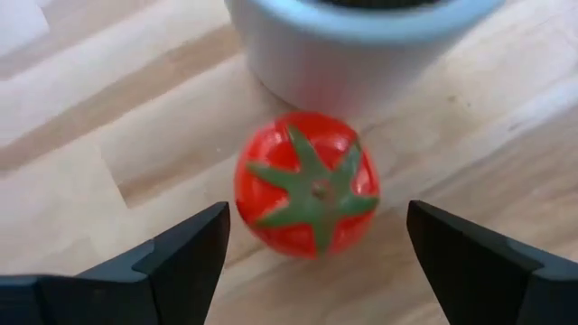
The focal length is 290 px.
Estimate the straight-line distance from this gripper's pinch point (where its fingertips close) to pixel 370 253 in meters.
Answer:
0.046

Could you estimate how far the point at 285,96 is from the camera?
0.433ft

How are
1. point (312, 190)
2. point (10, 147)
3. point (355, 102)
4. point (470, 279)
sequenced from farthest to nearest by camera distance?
point (10, 147)
point (355, 102)
point (312, 190)
point (470, 279)

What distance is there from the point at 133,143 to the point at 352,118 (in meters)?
0.109

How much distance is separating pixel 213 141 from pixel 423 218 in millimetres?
99

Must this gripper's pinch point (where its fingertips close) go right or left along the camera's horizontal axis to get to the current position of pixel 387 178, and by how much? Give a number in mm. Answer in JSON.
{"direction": "right", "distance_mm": 34}

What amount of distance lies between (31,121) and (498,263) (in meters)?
0.198

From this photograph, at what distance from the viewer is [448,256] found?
0.081 m

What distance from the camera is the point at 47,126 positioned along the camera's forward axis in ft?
0.473

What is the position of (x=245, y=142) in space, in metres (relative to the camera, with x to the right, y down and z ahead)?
(-0.024, -0.010, 0.143)

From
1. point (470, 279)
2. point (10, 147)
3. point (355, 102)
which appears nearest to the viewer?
point (470, 279)

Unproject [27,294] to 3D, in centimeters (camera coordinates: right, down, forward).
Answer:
(-3.3, 1.6, 3.6)

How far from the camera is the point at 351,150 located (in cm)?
9.8

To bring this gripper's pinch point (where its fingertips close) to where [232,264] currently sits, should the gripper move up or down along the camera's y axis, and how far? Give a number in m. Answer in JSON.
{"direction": "down", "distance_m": 0.030}

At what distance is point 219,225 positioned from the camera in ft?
0.311

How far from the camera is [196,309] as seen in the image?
79mm

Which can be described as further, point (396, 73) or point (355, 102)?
point (355, 102)

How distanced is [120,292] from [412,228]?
89 mm

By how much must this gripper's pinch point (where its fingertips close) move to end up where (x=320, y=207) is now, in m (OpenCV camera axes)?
(-0.002, -0.004, -0.016)

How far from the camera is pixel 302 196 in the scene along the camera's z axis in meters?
0.093

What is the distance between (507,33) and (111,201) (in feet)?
0.702

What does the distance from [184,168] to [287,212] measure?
0.072m

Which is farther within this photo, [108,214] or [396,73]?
[108,214]

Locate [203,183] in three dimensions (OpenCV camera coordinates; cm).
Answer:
(-4.4, 1.0, 14.2)

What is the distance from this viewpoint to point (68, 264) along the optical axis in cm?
13.9

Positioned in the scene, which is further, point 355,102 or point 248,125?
point 248,125

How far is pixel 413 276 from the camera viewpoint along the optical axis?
13.8 centimetres
